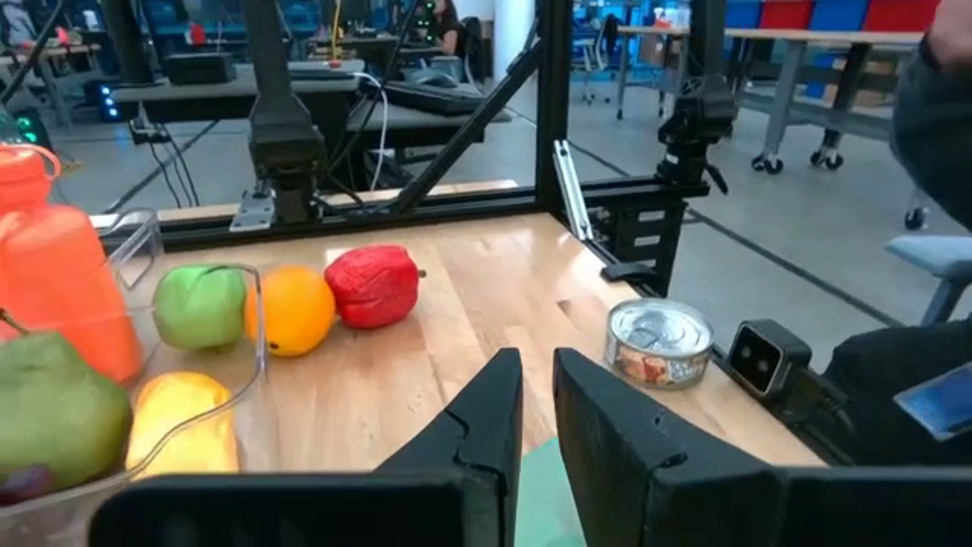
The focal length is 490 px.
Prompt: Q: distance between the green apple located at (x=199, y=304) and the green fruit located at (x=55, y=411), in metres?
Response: It comes to 0.127 m.

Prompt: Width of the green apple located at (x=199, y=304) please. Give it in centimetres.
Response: roughly 7.1 cm

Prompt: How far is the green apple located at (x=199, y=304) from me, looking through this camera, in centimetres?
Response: I'd estimate 39.3 cm.

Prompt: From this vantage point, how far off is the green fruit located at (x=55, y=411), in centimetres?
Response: Close to 28.1 cm.

